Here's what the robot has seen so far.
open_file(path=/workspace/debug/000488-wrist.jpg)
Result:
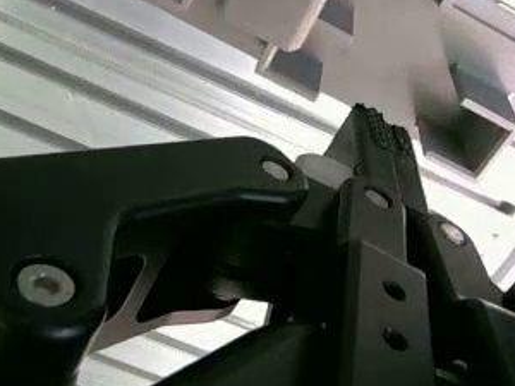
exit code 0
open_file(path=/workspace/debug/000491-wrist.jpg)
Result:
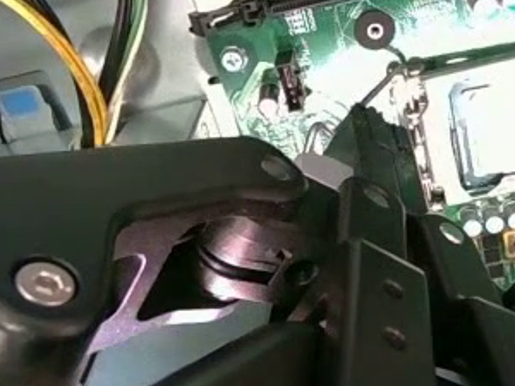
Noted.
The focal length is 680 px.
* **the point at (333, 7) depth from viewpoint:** 19.9 cm.
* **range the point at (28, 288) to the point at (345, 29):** 15.0 cm.
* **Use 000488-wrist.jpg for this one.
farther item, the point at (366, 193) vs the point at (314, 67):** The point at (314, 67).
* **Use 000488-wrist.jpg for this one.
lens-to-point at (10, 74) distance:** 39.1 cm.
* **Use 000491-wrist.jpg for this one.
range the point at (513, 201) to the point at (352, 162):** 10.4 cm.
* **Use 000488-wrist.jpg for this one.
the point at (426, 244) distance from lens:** 12.1 cm.
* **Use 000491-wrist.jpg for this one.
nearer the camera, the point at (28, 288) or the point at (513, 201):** The point at (28, 288).
